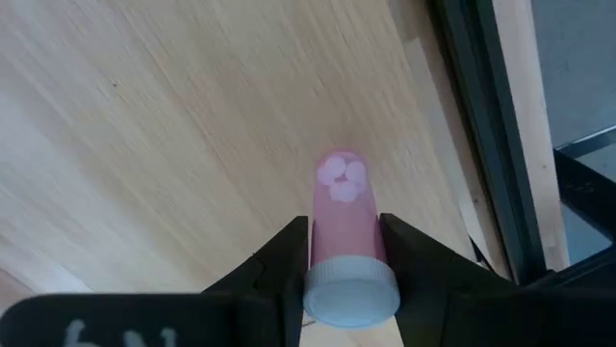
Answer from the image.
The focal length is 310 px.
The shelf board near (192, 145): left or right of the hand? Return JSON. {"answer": "left"}
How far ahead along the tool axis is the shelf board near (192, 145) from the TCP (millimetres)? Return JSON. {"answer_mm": 30}
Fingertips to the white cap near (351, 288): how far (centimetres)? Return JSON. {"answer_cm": 3.4}
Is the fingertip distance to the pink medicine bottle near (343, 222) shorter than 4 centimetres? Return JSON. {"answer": true}
